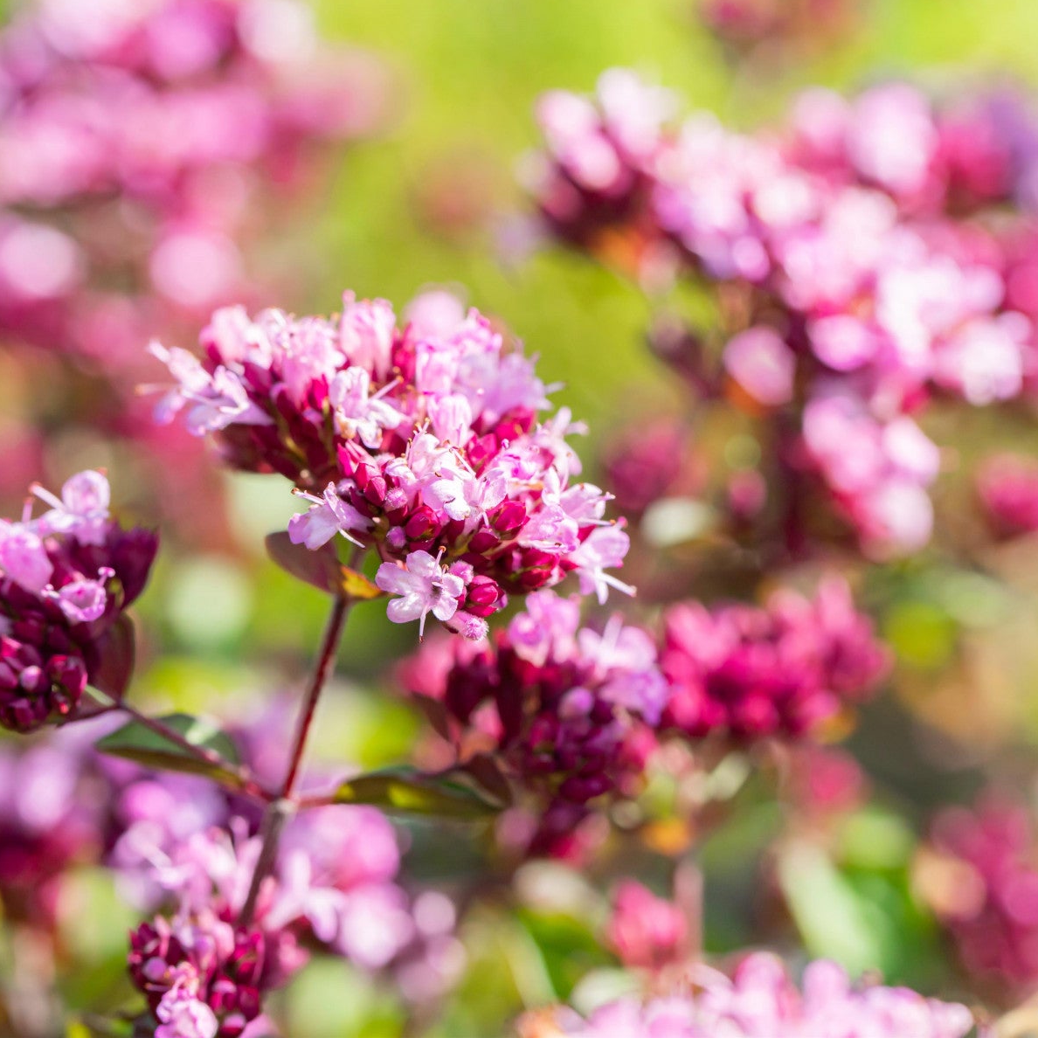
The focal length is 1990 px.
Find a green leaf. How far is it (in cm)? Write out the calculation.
Location: (424, 792)
Edge pixels: (335, 792), (506, 796)
Apparent size = √((506 - 335)² + (796 - 792)²) = 171 px
Real size ≈ 1.1 cm
Distance = focal length · real size / apparent size = 1990 · 1.1 / 171 = 12.8 cm
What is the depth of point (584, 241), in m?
0.17
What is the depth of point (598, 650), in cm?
13.1
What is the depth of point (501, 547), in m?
0.12
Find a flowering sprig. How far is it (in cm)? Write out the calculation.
Location: (405, 452)
Edge pixels: (155, 349), (622, 584)
Apparent size = √((622 - 155)² + (584 - 349)²) = 523 px
Real size ≈ 3.1 cm
Distance = focal length · real size / apparent size = 1990 · 3.1 / 523 = 11.8 cm
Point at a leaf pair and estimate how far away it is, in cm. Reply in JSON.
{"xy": [319, 568], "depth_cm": 12.4}
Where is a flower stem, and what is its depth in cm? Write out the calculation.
Location: (297, 752)
Edge pixels: (246, 922), (344, 595)
Apparent size = √((344 - 246)² + (922 - 595)²) = 341 px
Real size ≈ 2.2 cm
Distance = focal length · real size / apparent size = 1990 · 2.2 / 341 = 12.8 cm
